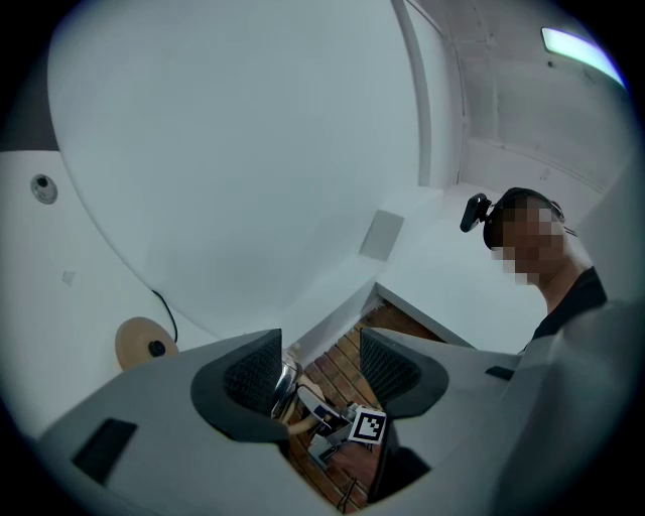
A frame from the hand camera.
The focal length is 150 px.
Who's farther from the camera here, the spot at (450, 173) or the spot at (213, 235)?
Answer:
The spot at (450, 173).
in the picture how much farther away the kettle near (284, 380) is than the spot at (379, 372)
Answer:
7.6 inches.
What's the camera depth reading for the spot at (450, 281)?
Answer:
21.1 inches.
